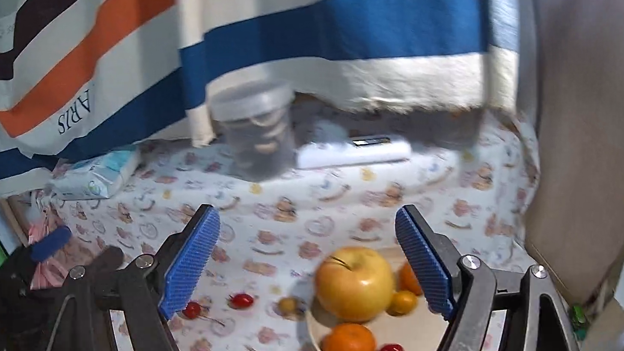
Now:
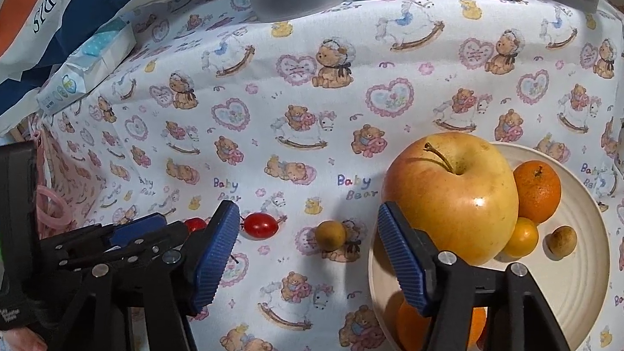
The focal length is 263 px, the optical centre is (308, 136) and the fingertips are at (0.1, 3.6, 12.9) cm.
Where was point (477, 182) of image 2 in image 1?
[360, 274]
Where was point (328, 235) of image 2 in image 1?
[285, 305]
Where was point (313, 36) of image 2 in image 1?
[273, 194]
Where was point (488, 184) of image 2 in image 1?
[367, 274]
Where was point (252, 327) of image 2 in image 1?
out of view
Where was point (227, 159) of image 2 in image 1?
[217, 259]
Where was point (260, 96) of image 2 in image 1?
[242, 224]
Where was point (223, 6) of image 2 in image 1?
[212, 151]
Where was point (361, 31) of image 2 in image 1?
[301, 192]
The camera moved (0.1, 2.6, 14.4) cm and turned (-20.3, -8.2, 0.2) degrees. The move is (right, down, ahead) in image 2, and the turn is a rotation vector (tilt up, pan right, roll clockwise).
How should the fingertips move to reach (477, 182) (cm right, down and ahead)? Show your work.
Match in image 1: (360, 274)
Lens distortion: too large to triangulate
Depth ≈ 11.3 cm
Right of the camera ≈ 8.7 cm
Down from the camera ≈ 2.4 cm
Offset = (right, down, depth) - fingertips = (8.7, 2.4, 11.3) - (0.1, 3.6, 12.9) = (8.6, -1.2, -1.6) cm
Is that point where the fingertips would close? no
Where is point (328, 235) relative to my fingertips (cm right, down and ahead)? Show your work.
Match in image 1: (285, 305)
Lens distortion: too large to triangulate
Depth ≈ 18.0 cm
Right of the camera ≈ 1.5 cm
Down from the camera ≈ 7.2 cm
Offset = (right, down, depth) - fingertips = (1.5, 7.2, 18.0) - (0.1, 3.6, 12.9) = (1.4, 3.6, 5.1) cm
Is that point where the fingertips would close? no
